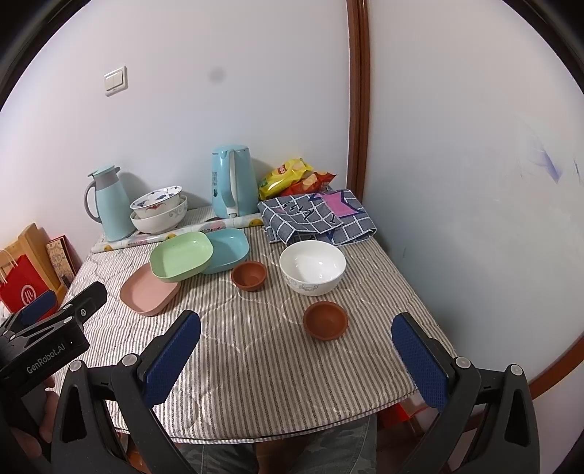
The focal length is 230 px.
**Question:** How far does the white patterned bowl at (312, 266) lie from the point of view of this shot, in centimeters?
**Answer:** 45.7 centimeters

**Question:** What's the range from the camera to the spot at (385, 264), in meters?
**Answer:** 0.494 meters

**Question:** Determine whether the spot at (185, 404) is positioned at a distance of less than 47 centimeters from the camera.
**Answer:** yes

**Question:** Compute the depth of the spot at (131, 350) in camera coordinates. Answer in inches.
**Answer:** 11.8 inches

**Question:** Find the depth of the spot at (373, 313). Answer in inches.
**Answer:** 15.1 inches

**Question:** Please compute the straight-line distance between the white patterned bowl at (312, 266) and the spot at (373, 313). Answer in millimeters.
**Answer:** 154 millimeters

